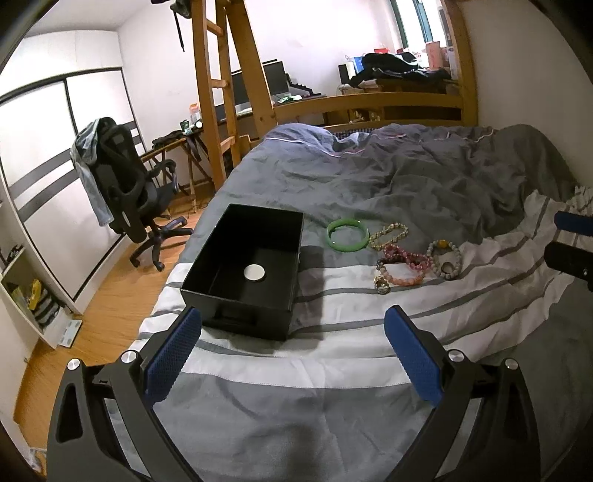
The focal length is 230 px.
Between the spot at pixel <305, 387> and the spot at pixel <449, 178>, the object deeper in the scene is the spot at pixel <449, 178>.
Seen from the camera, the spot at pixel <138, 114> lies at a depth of 185.1 cm.
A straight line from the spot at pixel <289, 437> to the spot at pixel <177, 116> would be 267.1 cm long.
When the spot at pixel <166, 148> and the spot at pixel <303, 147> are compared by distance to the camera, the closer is the spot at pixel <303, 147>.
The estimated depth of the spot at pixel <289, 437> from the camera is 12.5 cm.
